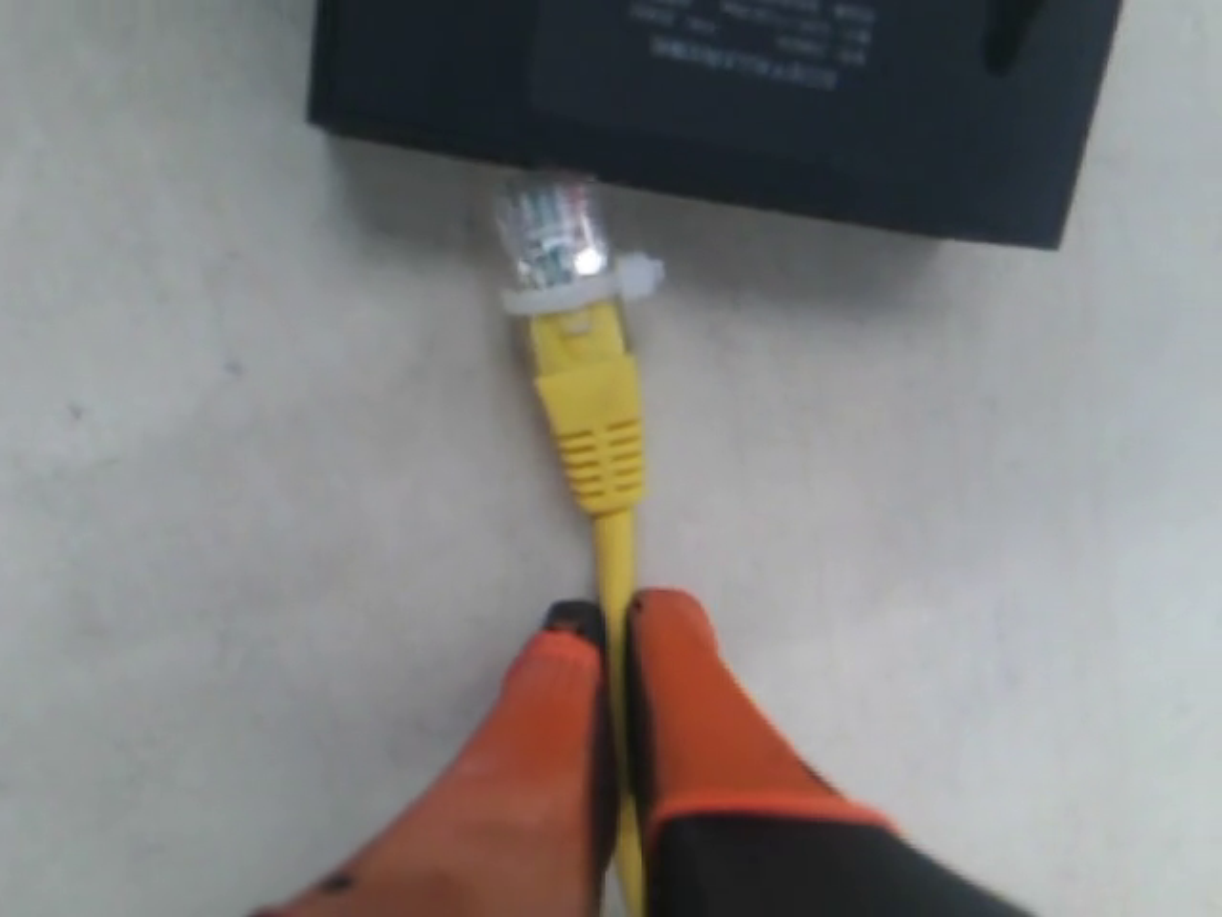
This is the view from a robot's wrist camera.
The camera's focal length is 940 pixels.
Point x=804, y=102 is 0.9 inches above the table.
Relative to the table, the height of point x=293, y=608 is 0.0 inches.
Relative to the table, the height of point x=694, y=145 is 0.9 inches.
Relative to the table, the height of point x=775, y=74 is 0.9 inches.
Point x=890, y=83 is 0.9 inches above the table.
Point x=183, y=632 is 0.0 inches above the table.
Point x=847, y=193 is 1.0 inches above the table.
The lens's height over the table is 4.6 inches.
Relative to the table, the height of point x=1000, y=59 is 1.0 inches.
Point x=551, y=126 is 0.9 inches above the table.
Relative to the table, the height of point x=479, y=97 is 0.9 inches.
